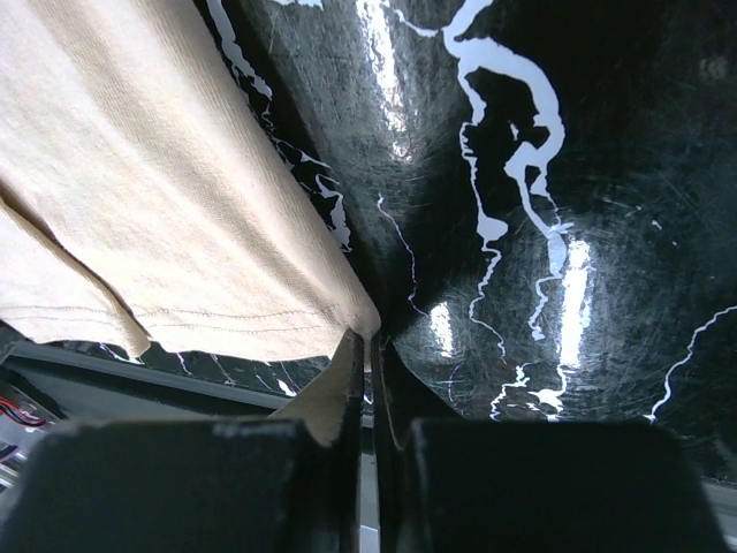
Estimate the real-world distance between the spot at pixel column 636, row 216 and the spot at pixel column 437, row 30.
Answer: Around 5.3 centimetres, point to point.
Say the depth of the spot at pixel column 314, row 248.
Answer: Roughly 11.9 centimetres.
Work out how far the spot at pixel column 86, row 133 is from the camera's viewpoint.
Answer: The spot at pixel column 86, row 133 sits about 11.9 centimetres away.
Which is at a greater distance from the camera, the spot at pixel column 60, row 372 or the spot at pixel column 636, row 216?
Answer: The spot at pixel column 60, row 372 is the farther one.
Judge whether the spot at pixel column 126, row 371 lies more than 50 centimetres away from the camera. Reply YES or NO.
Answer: NO.
